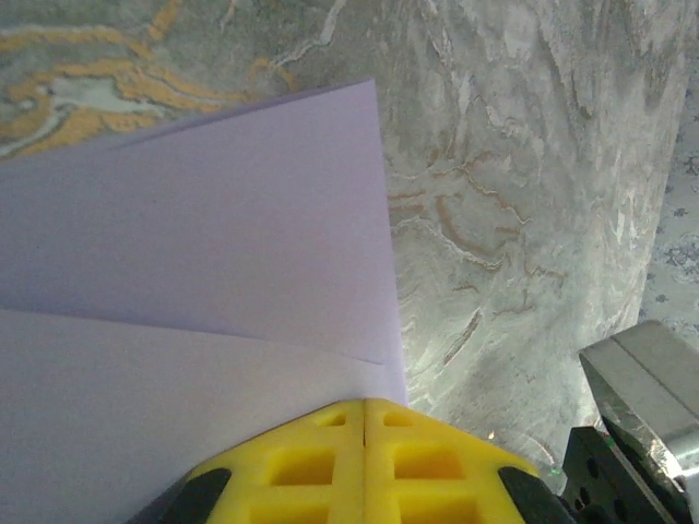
### The paper located at [198, 251] to the spot at [600, 45], how far? In inches, please.
8.0

### What distance separates the spot at [655, 251] from the spot at [248, 79]? In inches, please.
25.7

### How far from the spot at [478, 182] is the spot at [384, 150]? In inches, please.
1.8

### how far the spot at [286, 453] from the spot at [244, 320]
In inches, please.
0.9

### How far does the spot at [655, 251] lie from the point of view of this shot? In inches, please.
22.2

### How far is the paper located at [198, 251] from where the picture was taken? In inches, please.
2.4

### Order the spot at [600, 45] and the spot at [286, 453] by distance to the camera: which is closest?
spot at [286, 453]

